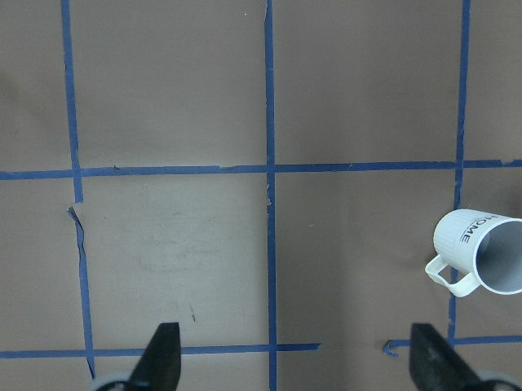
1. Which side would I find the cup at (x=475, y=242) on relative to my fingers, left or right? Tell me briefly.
Should be right.
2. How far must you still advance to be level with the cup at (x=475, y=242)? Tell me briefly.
Something like 9.4in.
